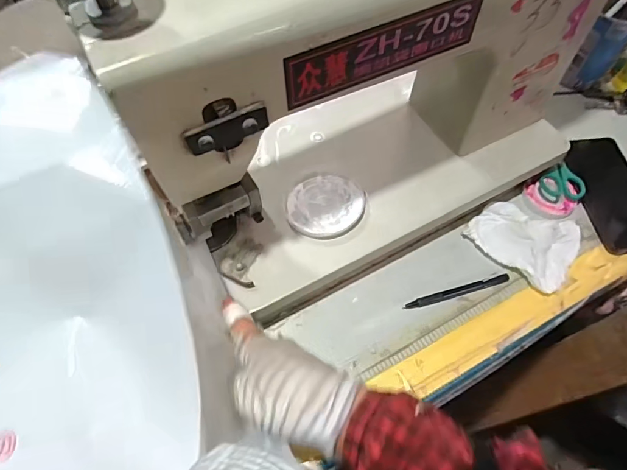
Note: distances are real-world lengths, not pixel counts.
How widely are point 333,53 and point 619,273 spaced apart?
0.42m

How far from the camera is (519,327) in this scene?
17.28 inches

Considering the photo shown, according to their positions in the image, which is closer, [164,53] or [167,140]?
[164,53]

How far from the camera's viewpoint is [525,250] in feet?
1.54

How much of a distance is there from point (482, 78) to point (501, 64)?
1.11 inches

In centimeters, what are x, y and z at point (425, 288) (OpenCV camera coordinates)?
(12.6, 6.0, 46.0)

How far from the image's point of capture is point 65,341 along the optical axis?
25.4cm

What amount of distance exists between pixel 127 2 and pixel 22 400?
24.4 centimetres

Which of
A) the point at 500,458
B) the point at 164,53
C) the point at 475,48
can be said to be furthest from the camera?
the point at 475,48

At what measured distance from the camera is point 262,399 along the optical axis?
288mm

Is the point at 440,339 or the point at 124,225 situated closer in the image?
the point at 124,225

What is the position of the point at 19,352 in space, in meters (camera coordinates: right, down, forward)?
(-0.179, 0.071, 0.250)

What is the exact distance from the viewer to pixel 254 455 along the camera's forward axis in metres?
0.22

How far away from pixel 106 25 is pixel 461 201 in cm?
37.0

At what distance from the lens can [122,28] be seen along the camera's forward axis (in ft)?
0.77

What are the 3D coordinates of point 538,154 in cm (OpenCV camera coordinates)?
(26.9, -9.6, 49.1)

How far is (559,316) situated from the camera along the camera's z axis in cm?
44.7

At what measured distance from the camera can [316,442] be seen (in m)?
0.27

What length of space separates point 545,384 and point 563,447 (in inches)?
18.54

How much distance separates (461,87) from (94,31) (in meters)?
0.36

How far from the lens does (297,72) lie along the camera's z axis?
27.9cm

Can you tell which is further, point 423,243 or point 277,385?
point 423,243

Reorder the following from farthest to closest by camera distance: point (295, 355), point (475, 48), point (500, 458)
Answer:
1. point (475, 48)
2. point (295, 355)
3. point (500, 458)
